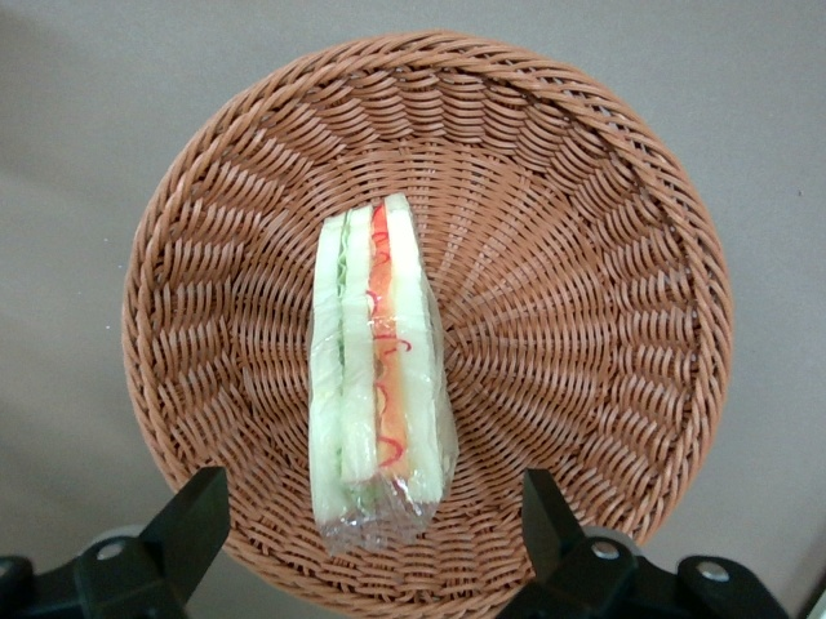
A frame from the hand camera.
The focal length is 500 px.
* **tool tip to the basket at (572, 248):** 17 cm
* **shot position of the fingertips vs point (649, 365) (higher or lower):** lower
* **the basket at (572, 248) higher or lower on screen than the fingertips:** higher
